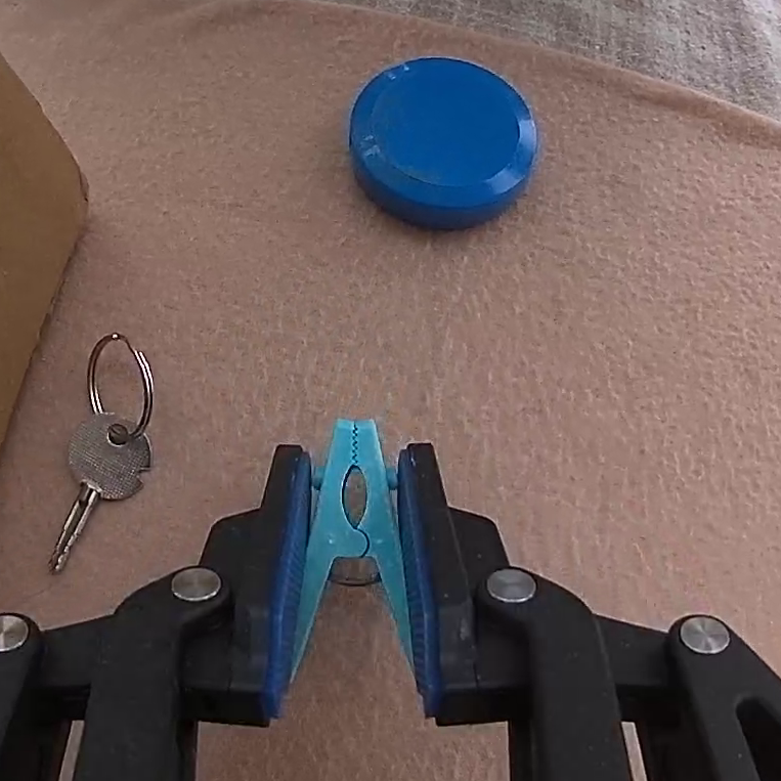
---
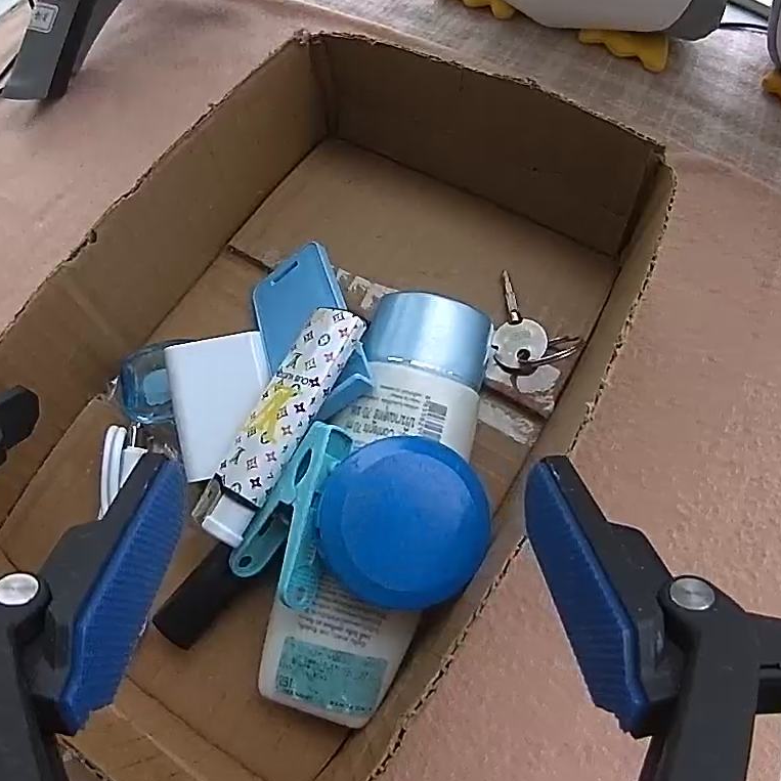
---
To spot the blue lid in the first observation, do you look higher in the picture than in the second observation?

yes

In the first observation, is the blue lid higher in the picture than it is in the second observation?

yes

